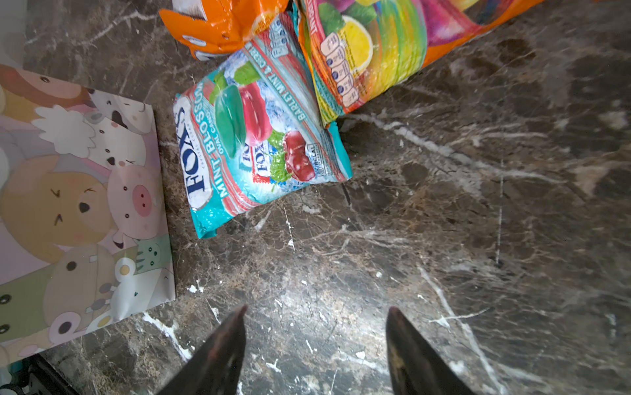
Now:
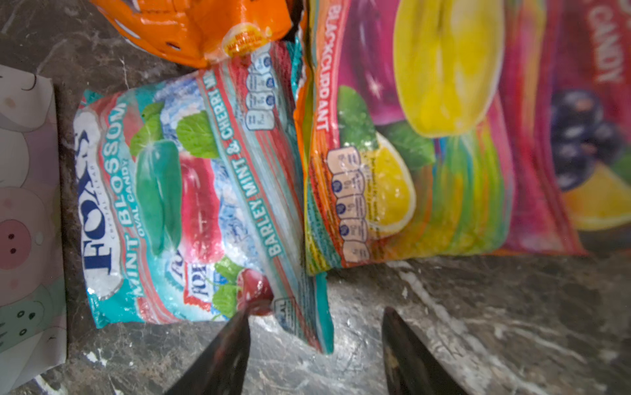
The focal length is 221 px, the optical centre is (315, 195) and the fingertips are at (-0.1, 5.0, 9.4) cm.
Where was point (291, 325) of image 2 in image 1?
[321, 162]
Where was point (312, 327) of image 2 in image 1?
[335, 164]
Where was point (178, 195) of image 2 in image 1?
[241, 109]
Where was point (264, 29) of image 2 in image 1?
[274, 9]
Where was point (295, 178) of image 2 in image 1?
[306, 77]
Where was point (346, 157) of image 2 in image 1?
[330, 40]
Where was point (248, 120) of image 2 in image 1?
[273, 53]
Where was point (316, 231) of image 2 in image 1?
[323, 93]
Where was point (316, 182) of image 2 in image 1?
[317, 64]
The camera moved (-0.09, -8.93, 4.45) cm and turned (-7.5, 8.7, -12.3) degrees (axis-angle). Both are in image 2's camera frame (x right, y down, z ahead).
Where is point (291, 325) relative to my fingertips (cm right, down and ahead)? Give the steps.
Match in image 1: (321, 162)
Lens distortion: small
Without the rotation = (321, 162) rotated by (7.5, -8.7, 12.3) degrees = (298, 130)
Shift in y = 130 - 325 = -195 px
Pixels from centre = 130 - 195 = -65 px
Depth = (focal length * move down - pixels from centre * move ahead) / shift = (221 * (-8.93) - (-65) * 4.45) / (-195) = (-1973.53 - (-289.25)) / (-195) = -1684.28 / (-195) = 8.6 cm
Right of the camera: about -0.9 cm
Down from the camera: about 4.8 cm
Offset = (right, down, depth) - fingertips = (-0.9, 4.8, 8.6) - (-0.1, 5.0, 9.4) = (-0.8, -0.2, -0.8) cm
Would closing now pinch that exact spot? yes
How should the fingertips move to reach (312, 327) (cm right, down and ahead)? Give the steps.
Match in image 1: (335, 164)
Lens distortion: small
Without the rotation = (335, 164) rotated by (7.5, -8.7, 12.3) degrees = (311, 136)
Shift in y = 136 - 327 = -191 px
Pixels from centre = 136 - 195 = -59 px
Depth = (focal length * move down - pixels from centre * move ahead) / shift = (221 * (-8.93) - (-59) * 4.45) / (-191) = (-1973.53 - (-262.55)) / (-191) = -1710.98 / (-191) = 9.0 cm
Right of the camera: about -0.1 cm
Down from the camera: about 5.0 cm
Offset = (right, down, depth) - fingertips = (-0.1, 5.0, 9.0) - (-0.1, 5.0, 9.4) = (0.0, 0.0, -0.4) cm
Would closing now pinch that exact spot? yes
